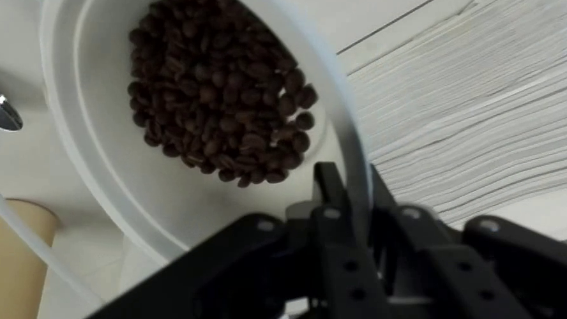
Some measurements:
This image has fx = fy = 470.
[request] From the camera, how far is pixel (x=192, y=182)?
[reply] 0.238 meters
[request] What's the depth to pixel (x=110, y=110)?
[reply] 0.220 meters
[request] Tell me how far into the scene the white bowl at (x=101, y=164) sits, measured from the camera.
[reply] 0.222 meters
[request] Compare pixel (x=189, y=17) with pixel (x=249, y=205): which one is closer to the camera?
[reply] pixel (x=189, y=17)
[request] Please report the distance between the lens and pixel (x=163, y=150).
[reply] 0.232 meters
[request] distance from camera to pixel (x=12, y=10)?
[reply] 0.319 meters
